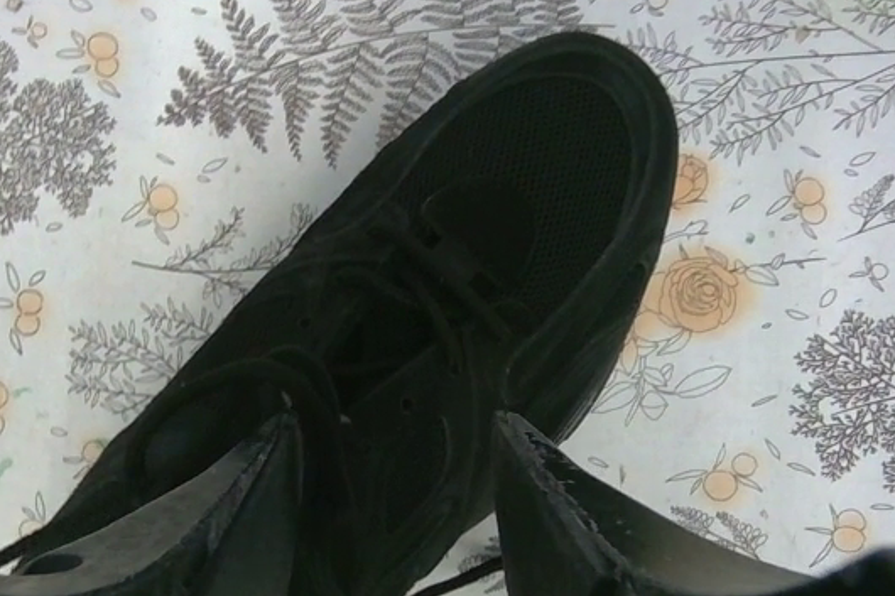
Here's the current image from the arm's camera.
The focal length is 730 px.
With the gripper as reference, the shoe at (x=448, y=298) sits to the right.
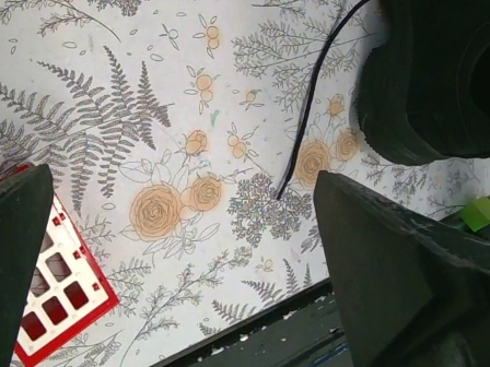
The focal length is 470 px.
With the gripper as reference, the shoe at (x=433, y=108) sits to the right.
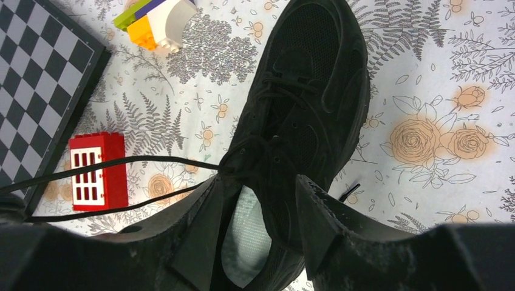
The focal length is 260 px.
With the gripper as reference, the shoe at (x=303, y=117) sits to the right.
